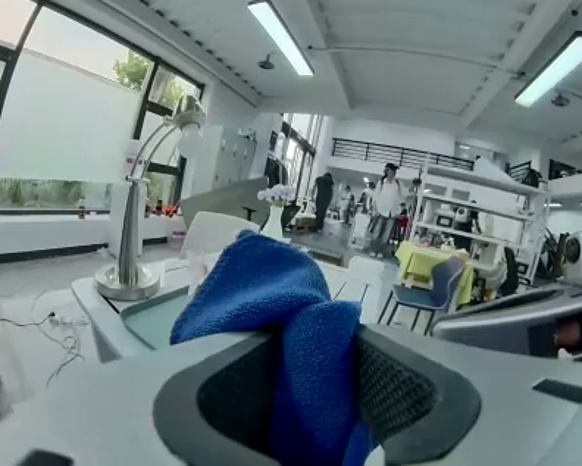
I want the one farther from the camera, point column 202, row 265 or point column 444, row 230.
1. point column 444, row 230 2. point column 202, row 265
1.
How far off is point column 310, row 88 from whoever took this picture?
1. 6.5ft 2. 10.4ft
2.
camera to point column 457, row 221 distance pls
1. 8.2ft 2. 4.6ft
1.
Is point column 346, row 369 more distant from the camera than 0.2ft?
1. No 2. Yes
2.
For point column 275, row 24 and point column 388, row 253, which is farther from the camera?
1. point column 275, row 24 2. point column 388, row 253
2.
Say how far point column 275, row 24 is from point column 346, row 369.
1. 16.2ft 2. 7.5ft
2.
